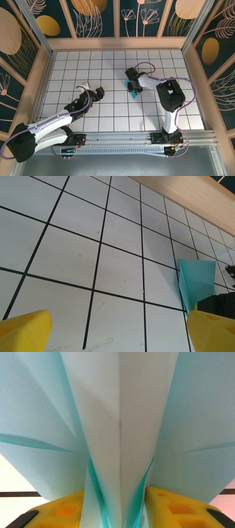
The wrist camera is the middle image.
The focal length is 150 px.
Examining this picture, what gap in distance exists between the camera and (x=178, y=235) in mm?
434

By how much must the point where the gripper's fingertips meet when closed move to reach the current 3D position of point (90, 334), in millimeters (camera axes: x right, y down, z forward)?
(-39, 63, 108)

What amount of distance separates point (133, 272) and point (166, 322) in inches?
4.45

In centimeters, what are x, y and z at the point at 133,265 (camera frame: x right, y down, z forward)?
(3.4, 0.2, 29.7)

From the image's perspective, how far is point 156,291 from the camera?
0.964 ft

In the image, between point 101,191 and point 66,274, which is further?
point 101,191

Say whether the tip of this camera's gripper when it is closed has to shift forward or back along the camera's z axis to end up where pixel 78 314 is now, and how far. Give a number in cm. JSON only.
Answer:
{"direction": "forward", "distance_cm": 11.3}

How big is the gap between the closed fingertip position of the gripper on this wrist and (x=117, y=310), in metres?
0.15

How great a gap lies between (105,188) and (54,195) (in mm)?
143

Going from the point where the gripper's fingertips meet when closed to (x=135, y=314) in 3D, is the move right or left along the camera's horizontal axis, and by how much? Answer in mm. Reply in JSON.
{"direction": "right", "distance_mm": 31}

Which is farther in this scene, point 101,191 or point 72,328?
point 101,191

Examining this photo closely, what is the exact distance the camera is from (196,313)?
85 mm

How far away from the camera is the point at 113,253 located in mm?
288

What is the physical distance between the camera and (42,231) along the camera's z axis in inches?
9.45

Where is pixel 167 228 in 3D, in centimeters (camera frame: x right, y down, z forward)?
(14.9, -10.8, 42.5)

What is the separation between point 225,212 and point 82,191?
23.19 inches

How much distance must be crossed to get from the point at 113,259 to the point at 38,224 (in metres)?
0.14

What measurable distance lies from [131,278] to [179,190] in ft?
1.42

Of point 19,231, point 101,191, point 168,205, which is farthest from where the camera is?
point 168,205

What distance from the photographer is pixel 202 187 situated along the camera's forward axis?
512 mm

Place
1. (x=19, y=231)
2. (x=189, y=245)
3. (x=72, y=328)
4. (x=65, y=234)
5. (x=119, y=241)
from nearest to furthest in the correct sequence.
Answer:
(x=72, y=328)
(x=19, y=231)
(x=65, y=234)
(x=119, y=241)
(x=189, y=245)

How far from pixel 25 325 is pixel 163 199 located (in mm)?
542

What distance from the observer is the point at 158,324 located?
0.849ft

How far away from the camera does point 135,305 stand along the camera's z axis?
25.7 centimetres

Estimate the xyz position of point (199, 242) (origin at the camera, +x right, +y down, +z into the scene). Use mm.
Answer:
(271, -73, 474)

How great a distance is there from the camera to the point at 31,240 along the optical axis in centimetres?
22.5

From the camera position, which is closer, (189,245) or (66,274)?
(66,274)
